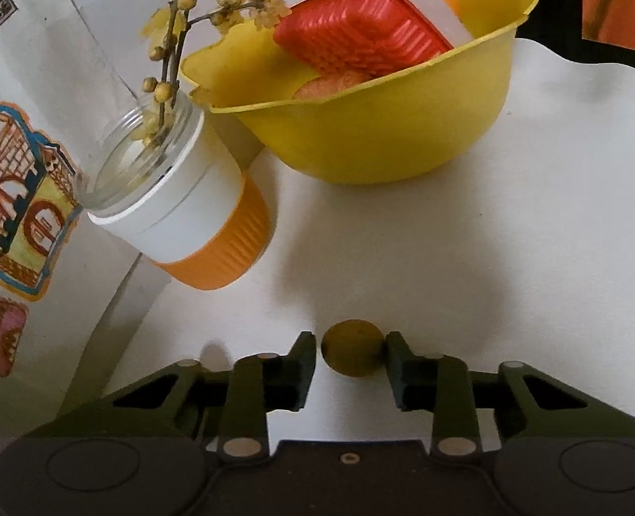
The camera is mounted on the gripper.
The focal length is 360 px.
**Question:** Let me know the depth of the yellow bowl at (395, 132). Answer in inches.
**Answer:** About 6 in

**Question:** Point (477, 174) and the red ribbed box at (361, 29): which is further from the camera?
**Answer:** Point (477, 174)

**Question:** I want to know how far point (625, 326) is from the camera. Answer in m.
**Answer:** About 0.12 m

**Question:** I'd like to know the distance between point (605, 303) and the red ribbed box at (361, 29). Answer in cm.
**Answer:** About 17 cm

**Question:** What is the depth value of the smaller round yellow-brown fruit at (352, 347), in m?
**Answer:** About 0.14 m

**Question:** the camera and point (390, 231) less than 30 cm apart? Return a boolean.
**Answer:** True

